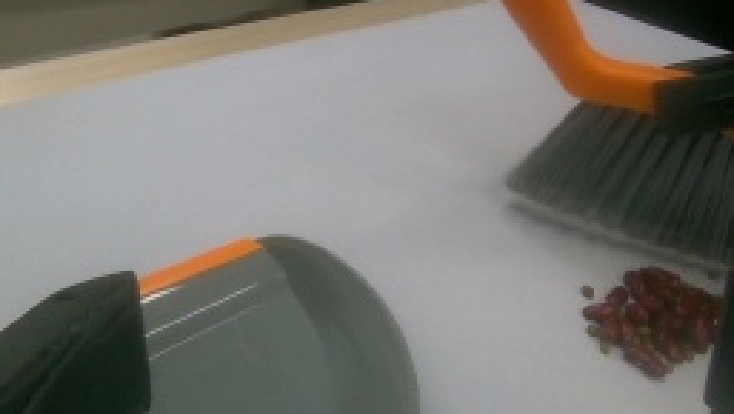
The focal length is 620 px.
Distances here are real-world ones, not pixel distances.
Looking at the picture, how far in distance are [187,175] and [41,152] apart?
0.257 feet

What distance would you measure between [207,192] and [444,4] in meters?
0.454

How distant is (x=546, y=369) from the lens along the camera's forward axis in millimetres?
235

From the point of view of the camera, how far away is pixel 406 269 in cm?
27.7

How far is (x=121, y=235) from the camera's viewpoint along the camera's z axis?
0.276m

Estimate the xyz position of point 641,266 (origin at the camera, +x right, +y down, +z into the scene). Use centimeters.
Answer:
(13.1, 2.9, 29.5)

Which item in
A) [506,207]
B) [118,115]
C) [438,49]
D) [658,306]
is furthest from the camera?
[438,49]

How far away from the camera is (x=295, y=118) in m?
0.388

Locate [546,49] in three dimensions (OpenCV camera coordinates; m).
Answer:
(0.079, -0.068, 0.277)

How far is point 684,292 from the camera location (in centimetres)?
27.1

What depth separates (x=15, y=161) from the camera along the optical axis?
0.316 metres

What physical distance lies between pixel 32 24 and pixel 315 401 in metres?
1.454

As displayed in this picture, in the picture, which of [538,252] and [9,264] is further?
[538,252]

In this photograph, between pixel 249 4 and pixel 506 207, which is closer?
pixel 506 207

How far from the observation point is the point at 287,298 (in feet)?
0.808

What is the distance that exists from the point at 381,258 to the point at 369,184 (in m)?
0.062

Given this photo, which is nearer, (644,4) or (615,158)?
(615,158)

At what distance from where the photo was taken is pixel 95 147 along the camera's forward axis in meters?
0.336

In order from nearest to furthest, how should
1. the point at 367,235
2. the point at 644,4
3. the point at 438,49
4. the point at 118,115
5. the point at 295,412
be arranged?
the point at 295,412, the point at 367,235, the point at 118,115, the point at 438,49, the point at 644,4

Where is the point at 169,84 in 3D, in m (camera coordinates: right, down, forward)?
(-0.128, -0.079, 0.408)

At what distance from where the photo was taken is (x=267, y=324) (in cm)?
23.5

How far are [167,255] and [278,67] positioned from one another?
0.218 m
